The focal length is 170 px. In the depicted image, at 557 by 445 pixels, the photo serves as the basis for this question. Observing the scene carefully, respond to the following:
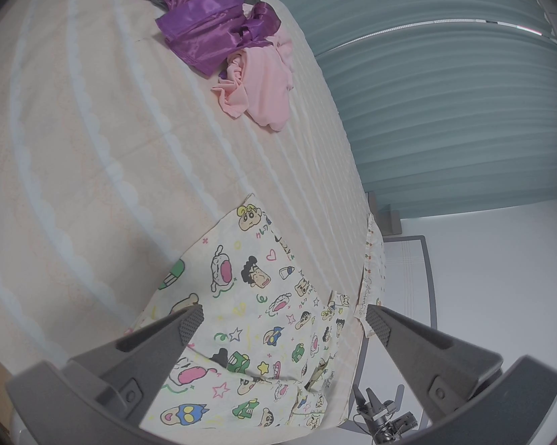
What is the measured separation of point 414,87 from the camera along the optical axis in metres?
0.823

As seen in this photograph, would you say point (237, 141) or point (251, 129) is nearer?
point (237, 141)

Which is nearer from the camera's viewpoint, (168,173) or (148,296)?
(148,296)

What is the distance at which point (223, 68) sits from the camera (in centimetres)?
23.9

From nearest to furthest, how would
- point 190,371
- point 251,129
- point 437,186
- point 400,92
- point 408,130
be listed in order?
point 190,371 < point 251,129 < point 400,92 < point 408,130 < point 437,186

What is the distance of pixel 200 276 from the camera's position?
190 millimetres

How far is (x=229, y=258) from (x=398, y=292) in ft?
4.233

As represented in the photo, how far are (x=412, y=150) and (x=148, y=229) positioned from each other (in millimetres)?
1669

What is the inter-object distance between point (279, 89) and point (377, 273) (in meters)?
0.966

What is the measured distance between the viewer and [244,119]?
28.5cm

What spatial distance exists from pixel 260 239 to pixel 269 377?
0.795 ft

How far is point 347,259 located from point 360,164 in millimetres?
1085

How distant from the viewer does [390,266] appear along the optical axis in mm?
1200

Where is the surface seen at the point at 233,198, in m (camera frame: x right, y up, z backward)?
(-0.065, 0.035, -0.250)

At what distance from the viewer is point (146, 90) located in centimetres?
14.7

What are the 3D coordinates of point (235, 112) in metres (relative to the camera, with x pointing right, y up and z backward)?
(-0.072, 0.181, -0.253)

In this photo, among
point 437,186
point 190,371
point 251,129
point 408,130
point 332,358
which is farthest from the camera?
point 437,186

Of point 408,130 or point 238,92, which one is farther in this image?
point 408,130

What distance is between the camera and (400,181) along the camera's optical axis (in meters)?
1.364

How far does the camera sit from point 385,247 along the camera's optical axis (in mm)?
1360

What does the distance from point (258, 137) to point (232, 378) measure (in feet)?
1.264

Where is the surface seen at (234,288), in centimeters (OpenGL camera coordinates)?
(-6.1, -9.0, -22.6)

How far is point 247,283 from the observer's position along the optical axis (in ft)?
0.809
